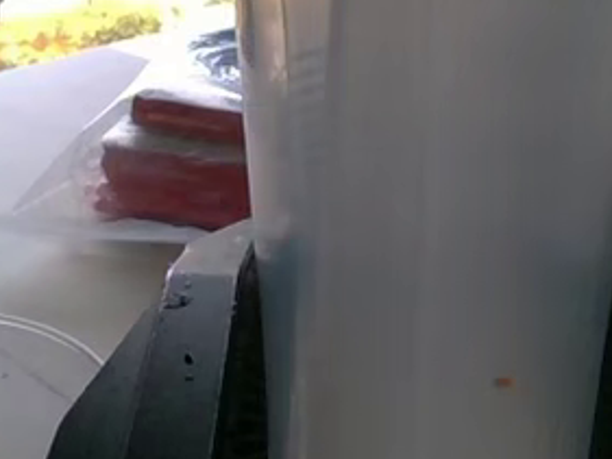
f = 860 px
The spot at pixel (x=382, y=288) has a depth from the camera of 73 mm.
In this image, the spot at pixel (x=131, y=116) is behind the spot at pixel (x=486, y=94) by roughly 414 mm.
The image puts the spot at pixel (x=86, y=251) at a depth of 472 mm.
From where the picture was taken, the spot at pixel (x=491, y=44) is about 65 mm away.
The spot at pixel (x=162, y=423) lies at roughly 66 mm from the camera.
In camera coordinates, the spot at pixel (x=214, y=388) has a depth of 69 mm.
The distance of the spot at pixel (x=486, y=94) from the spot at pixel (x=131, y=116) is about 432 mm.
Going straight from the spot at pixel (x=491, y=44) to the spot at pixel (x=214, y=388) covers 34 mm.
